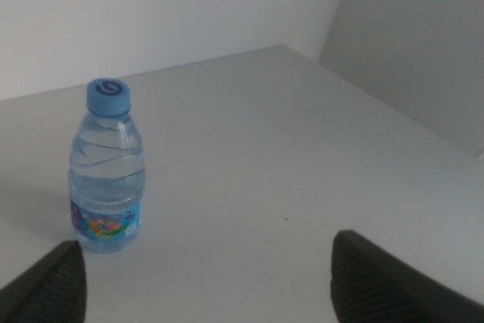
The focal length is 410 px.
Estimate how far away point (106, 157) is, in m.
0.315
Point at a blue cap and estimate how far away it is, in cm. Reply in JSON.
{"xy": [108, 90], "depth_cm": 29.7}
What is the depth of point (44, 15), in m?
0.504
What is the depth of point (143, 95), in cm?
61.4
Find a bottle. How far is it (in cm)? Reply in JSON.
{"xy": [106, 170], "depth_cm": 32.0}
